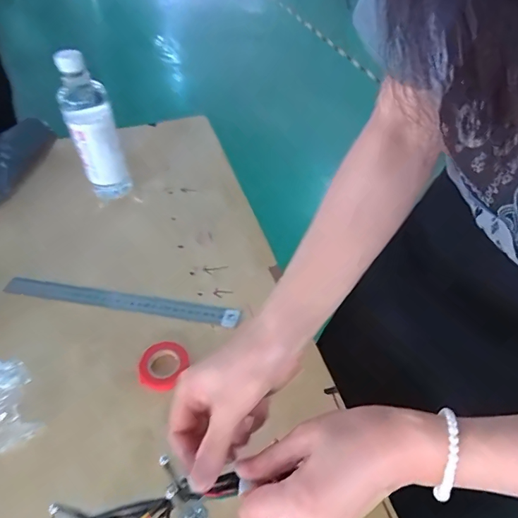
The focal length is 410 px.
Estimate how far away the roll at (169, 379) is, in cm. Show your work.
Opposite edges: (138, 365), (190, 365)
Actual size ≈ 6.1 cm
Size in the image = 190 - 138 = 52 px
Depth = focal length × actual size / size in the image = 410 × 6.1 / 52 = 48.1 cm
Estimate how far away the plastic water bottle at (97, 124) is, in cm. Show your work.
Opposite edges: (66, 48), (116, 198)
Actual size ≈ 24.1 cm
Size in the image = √((116 - 66)² + (198 - 48)²) = 158 px
Depth = focal length × actual size / size in the image = 410 × 24.1 / 158 = 62.5 cm
